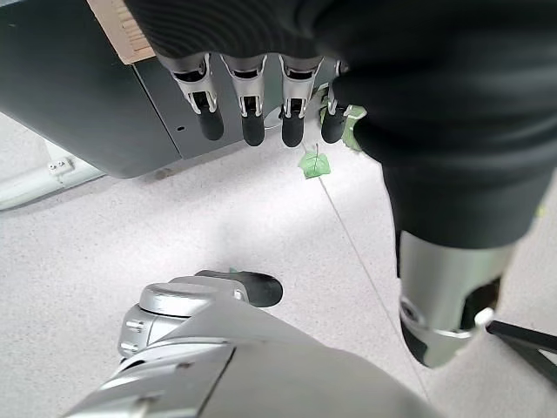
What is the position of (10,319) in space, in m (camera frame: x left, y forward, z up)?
(0.525, 0.516, -0.181)

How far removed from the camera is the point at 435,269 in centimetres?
6.7

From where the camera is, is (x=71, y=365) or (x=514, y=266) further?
(x=514, y=266)

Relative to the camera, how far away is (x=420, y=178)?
0.06 metres

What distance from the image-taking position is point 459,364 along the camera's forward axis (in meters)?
0.65

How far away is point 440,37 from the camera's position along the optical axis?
0.04 m

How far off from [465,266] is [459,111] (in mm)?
36

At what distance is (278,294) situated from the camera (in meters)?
0.59

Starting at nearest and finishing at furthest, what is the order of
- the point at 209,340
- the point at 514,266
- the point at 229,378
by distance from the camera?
1. the point at 229,378
2. the point at 209,340
3. the point at 514,266

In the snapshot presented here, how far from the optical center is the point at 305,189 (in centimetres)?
66.1

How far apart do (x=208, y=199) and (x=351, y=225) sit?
344 millimetres

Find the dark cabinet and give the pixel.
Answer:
(78,97)

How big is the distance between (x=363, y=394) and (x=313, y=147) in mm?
641

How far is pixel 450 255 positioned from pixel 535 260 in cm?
94.7

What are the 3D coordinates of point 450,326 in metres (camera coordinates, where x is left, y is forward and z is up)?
(-0.045, 0.074, -0.028)

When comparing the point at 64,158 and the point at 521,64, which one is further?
the point at 64,158

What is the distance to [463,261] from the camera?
2.47 inches

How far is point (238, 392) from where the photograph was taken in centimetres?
9.2
